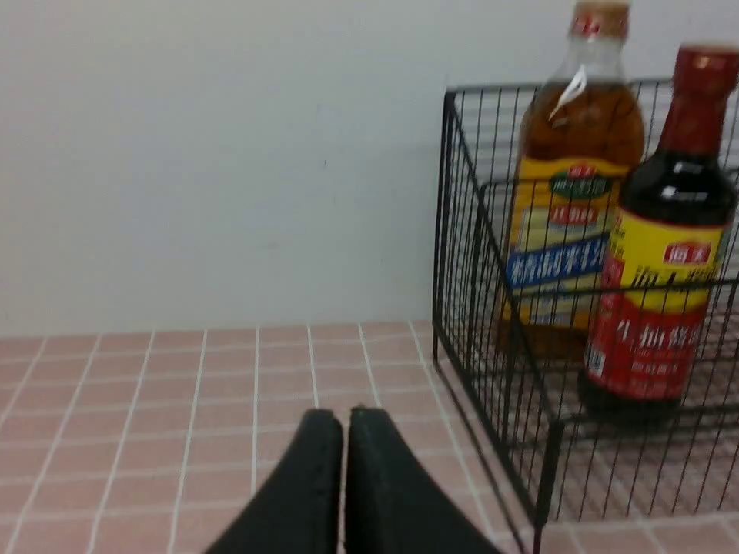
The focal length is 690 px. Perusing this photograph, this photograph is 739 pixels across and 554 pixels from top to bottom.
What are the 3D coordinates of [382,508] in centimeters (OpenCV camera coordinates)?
(0.2, 2.8, 8.4)

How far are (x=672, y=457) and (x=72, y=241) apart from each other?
0.506 m

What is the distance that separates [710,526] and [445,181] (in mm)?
297

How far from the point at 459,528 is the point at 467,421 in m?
0.469

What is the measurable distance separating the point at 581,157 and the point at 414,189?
0.584 feet

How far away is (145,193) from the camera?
579 mm

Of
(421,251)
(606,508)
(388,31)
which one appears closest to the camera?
(606,508)

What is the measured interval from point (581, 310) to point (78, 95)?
16.37 inches

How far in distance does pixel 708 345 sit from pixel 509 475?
277mm

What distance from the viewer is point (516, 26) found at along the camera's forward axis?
552 millimetres

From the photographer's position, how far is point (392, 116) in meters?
0.574

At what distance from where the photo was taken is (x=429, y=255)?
0.640 meters

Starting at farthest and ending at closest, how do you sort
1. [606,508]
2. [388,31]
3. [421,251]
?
1. [421,251]
2. [388,31]
3. [606,508]

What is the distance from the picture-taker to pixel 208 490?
45.9 centimetres

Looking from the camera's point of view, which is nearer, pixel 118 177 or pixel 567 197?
pixel 567 197

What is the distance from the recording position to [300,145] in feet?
1.889

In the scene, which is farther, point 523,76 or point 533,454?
point 523,76

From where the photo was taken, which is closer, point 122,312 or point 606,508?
point 606,508

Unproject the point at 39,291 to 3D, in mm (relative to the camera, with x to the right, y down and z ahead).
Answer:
(-295, 13, 611)

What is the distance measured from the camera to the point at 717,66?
37.1 centimetres

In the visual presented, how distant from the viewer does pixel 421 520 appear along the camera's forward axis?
81mm

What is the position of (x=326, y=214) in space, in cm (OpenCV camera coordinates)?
(-3.8, -5.5, 60.8)

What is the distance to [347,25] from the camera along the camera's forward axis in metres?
0.536
